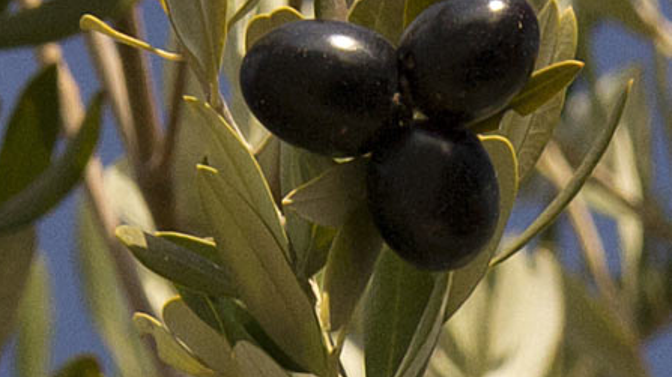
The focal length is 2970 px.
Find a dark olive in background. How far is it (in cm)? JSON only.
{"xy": [322, 84], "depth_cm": 39.8}
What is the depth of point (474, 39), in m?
0.398
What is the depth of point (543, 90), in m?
0.421
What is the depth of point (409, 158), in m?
0.401
